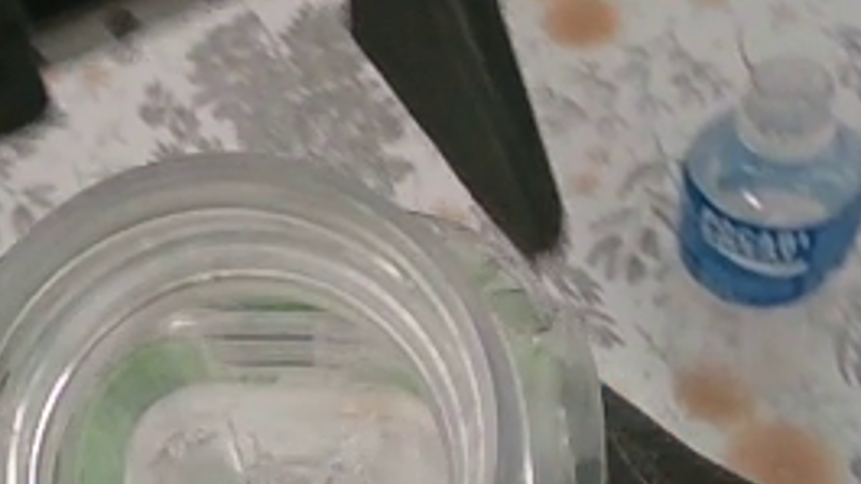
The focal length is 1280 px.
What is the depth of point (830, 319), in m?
0.54
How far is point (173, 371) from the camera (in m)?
0.12
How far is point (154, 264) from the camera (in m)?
0.11
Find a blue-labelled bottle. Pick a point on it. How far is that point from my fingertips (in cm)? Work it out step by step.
Where the fingertips would meet: at (280, 377), depth: about 14.9 cm
Blue-labelled bottle: at (778, 183), depth: about 42.9 cm
Ahead = object depth - fingertip depth = 42.9 - 14.9 = 28.0 cm
Right of the fingertips: about 16.4 cm
Down from the fingertips: about -2.9 cm
Total distance = sqrt(ahead^2 + right^2 + down^2) = sqrt(28.0^2 + 16.4^2 + (-2.9)^2) = 32.6 cm
